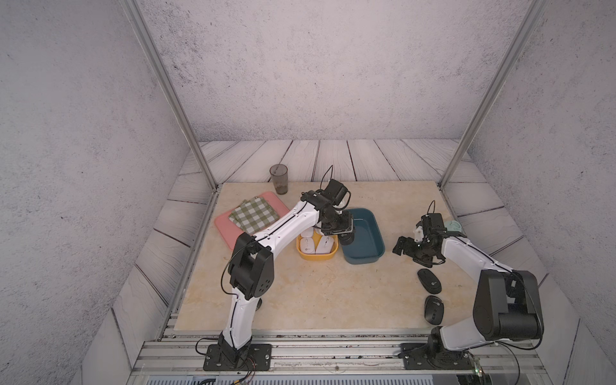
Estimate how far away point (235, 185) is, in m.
1.26
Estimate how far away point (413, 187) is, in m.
1.24
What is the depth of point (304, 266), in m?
0.95
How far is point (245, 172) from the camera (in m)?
1.22
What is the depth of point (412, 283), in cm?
90.8
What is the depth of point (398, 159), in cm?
117.3
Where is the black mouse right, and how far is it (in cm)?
(433, 306), 82.4 cm
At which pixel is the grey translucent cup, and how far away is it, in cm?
(279, 172), 118.0 cm
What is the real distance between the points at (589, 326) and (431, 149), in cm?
77.2
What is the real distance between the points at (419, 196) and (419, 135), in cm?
30.5
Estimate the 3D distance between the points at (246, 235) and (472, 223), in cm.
98.9
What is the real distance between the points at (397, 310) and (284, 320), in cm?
39.0
